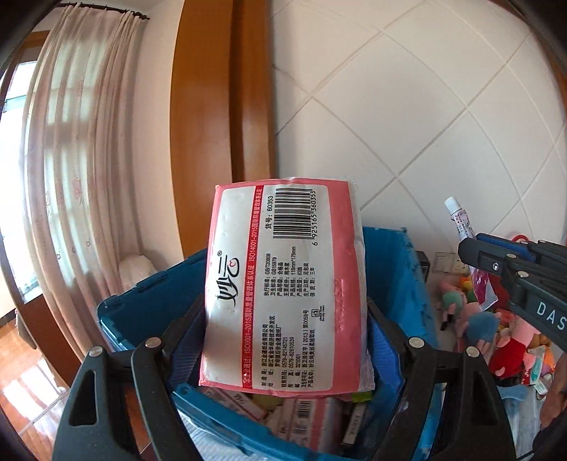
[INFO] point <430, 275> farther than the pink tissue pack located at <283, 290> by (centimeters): 59
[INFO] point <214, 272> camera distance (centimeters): 10
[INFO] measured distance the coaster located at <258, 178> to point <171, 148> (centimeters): coaster not visible
